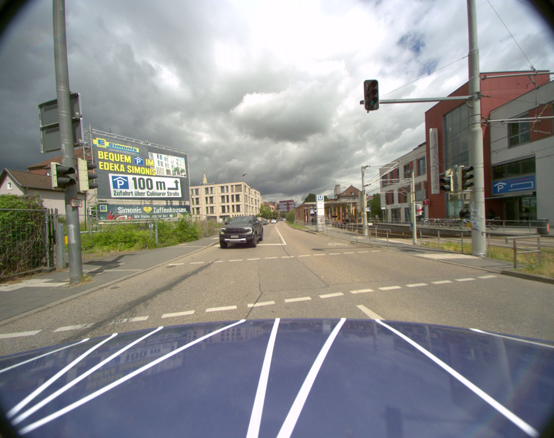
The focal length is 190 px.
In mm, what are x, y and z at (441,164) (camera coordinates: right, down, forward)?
(21975, -7637, 26210)

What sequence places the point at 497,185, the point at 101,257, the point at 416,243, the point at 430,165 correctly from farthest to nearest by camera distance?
the point at 430,165, the point at 497,185, the point at 416,243, the point at 101,257

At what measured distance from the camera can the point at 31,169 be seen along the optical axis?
29457 mm

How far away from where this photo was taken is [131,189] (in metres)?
13.6

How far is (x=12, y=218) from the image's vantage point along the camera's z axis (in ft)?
18.1

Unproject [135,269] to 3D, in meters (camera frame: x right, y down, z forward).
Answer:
(-5.09, 1.72, 6.94)

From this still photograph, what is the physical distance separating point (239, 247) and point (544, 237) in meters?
19.2

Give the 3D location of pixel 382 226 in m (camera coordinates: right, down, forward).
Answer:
(16.66, 0.88, 30.99)

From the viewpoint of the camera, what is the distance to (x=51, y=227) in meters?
6.46

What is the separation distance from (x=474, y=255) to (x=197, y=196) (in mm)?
71364

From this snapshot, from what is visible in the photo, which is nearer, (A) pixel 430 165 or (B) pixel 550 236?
(B) pixel 550 236

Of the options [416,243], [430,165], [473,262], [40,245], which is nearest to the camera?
[40,245]

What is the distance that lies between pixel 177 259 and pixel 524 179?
29633 millimetres

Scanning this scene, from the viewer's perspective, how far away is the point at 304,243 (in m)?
13.1

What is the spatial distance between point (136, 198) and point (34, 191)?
41.5 ft

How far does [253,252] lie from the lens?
9931mm

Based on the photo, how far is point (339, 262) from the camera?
24.2 ft

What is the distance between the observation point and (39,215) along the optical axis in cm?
598

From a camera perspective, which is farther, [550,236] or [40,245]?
[550,236]

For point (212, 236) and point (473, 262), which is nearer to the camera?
point (473, 262)

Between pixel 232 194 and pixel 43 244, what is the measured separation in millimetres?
60930

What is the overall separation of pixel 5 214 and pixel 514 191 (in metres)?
33.6

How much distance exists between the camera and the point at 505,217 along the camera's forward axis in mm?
20783
